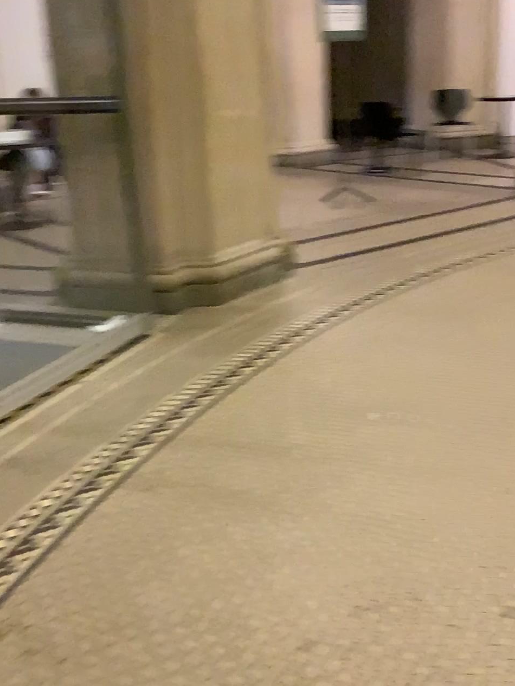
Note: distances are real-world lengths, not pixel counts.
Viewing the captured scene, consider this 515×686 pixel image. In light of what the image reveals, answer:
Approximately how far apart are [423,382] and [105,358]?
4.85 feet

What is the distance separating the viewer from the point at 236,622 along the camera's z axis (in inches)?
83.9

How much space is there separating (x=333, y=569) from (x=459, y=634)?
0.41 metres

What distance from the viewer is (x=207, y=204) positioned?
16.4ft

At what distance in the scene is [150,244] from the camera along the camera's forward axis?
4.82 metres

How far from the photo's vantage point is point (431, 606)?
7.04 ft

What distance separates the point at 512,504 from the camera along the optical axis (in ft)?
8.53

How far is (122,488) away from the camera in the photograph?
283cm

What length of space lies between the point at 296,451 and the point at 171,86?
99.2 inches

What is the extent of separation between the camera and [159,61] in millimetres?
4623

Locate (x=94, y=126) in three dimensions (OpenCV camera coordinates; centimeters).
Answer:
(-88, -117, 469)

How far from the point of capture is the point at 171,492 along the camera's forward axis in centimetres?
279

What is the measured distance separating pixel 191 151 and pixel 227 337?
124 centimetres

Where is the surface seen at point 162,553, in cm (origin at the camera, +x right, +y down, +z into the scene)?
(-27, 60, 245)

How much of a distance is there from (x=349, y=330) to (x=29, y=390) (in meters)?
1.58

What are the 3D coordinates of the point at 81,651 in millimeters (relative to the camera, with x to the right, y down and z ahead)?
(-418, 733, 2063)

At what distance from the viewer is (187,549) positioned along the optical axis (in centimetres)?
246
